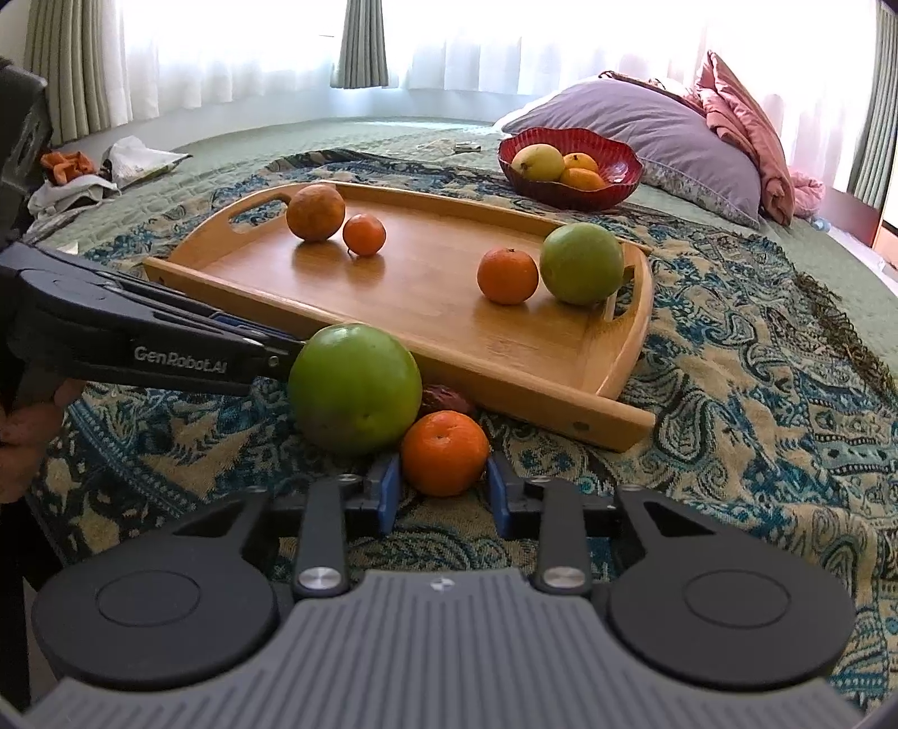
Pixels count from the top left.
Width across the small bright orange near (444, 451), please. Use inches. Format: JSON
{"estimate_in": 1.3}
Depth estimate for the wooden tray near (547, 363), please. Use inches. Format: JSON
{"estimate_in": 9.1}
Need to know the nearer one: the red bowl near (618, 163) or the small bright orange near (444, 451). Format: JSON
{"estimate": "small bright orange"}
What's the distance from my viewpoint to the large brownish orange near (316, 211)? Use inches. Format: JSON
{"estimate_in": 12.7}
